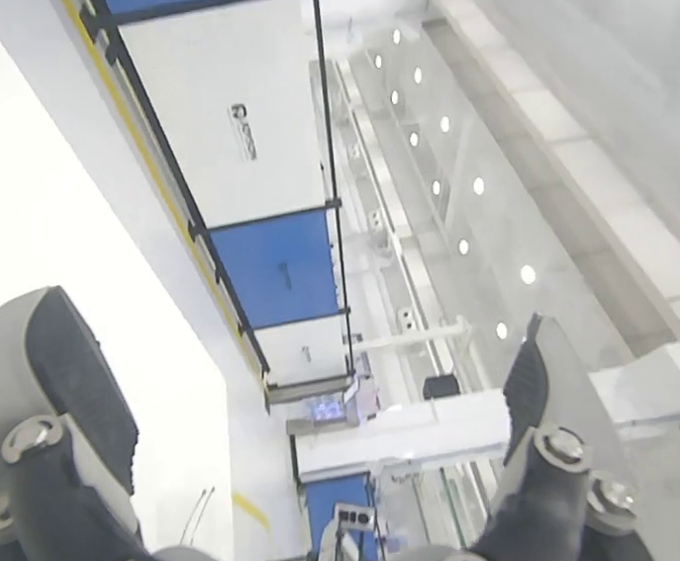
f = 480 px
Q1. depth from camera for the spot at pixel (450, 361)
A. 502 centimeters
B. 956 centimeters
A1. A

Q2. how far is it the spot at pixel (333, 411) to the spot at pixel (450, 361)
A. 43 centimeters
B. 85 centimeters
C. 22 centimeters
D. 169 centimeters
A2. D

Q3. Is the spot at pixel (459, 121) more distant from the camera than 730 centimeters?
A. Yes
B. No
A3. B

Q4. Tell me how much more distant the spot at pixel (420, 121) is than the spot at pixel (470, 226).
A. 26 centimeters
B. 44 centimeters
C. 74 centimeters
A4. C

